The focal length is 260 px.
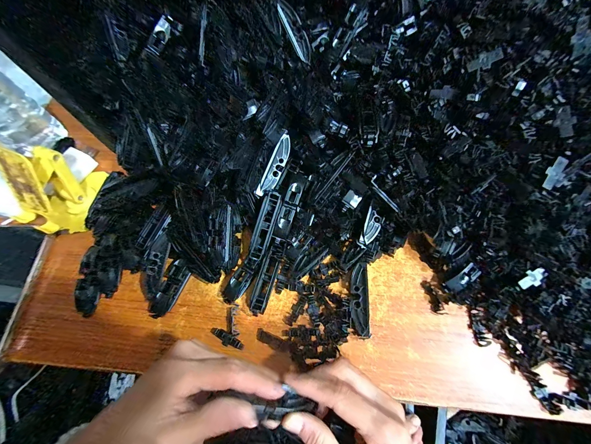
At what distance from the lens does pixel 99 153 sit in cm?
37.9

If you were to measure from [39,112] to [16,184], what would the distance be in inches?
5.85

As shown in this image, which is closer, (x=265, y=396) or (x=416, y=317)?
(x=265, y=396)

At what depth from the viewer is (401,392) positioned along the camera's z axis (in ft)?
0.801

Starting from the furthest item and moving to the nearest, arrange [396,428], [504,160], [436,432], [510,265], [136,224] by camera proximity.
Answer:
[436,432] → [136,224] → [510,265] → [504,160] → [396,428]

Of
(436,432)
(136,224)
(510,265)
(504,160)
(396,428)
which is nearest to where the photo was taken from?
(396,428)

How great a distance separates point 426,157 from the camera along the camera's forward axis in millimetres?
248

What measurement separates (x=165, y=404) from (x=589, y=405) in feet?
1.145

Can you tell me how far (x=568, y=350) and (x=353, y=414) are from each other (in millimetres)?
227

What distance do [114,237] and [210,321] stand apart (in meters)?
0.156

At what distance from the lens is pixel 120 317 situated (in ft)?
0.941

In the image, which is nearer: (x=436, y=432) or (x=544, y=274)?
(x=544, y=274)

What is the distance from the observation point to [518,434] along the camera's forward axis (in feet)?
2.019

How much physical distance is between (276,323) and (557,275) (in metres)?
0.267

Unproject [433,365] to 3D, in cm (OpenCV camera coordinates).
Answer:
(13.6, 14.2, 25.3)

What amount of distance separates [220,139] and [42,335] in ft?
0.986

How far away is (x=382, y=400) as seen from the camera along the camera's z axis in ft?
0.598

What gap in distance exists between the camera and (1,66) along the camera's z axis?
0.312m

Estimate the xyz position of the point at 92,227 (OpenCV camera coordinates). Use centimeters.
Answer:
(-25.1, 0.7, 31.6)

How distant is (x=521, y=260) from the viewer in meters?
0.237

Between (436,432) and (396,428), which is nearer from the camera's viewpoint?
(396,428)

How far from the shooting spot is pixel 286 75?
1.048 feet

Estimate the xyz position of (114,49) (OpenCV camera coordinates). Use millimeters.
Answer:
(-222, -212, 314)
